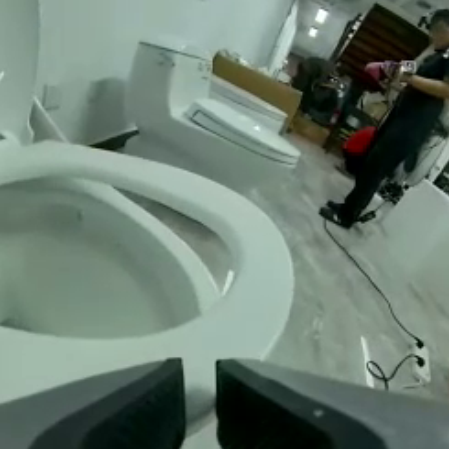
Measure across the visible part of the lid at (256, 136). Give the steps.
Actual span ≈ 42.4 cm
Endpoints: (192, 105), (297, 157)
Span in the image = √((297 − 192)² + (157 − 105)²) = 117 px
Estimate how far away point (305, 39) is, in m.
4.68
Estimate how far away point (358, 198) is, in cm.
168.4
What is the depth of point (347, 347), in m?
0.94
